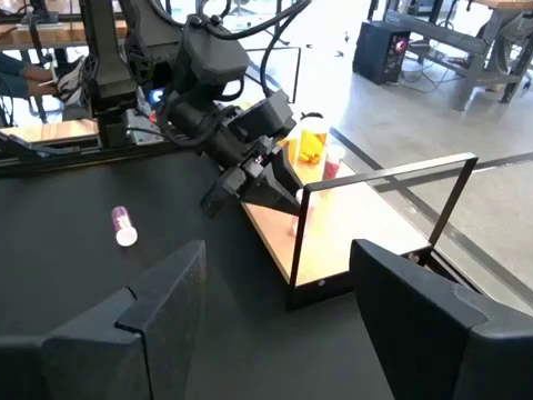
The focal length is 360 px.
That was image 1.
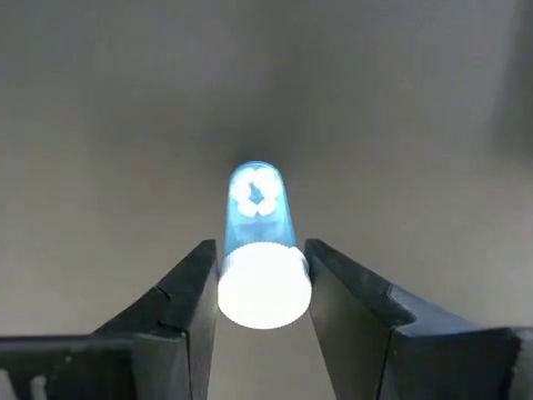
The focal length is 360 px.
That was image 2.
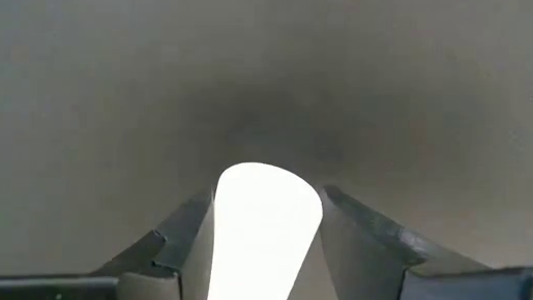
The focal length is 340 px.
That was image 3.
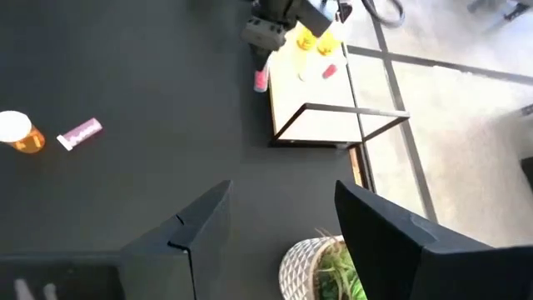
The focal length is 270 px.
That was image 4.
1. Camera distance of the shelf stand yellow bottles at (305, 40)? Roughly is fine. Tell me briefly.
Maybe 2 ft.
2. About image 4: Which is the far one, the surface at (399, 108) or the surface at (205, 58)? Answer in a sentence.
The surface at (399, 108) is farther.
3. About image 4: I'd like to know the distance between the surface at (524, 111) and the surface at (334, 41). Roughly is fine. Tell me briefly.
Just about 9 ft.
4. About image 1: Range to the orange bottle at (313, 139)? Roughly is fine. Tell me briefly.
Roughly 2 ft.
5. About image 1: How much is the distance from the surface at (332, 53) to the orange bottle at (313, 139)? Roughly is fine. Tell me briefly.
Roughly 13 ft in a straight line.
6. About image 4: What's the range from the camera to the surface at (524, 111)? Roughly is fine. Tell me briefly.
Approximately 8 ft.
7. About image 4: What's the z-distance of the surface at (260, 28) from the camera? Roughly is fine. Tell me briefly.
Around 1 ft.
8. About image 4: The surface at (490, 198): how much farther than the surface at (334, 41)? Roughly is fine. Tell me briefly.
Looks like 4 ft.
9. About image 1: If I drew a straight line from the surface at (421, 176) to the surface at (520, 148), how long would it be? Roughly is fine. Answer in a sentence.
They're about 3 ft apart.
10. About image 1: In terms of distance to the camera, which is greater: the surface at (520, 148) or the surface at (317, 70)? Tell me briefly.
The surface at (317, 70), by depth.
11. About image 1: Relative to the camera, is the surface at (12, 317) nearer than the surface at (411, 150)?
Yes
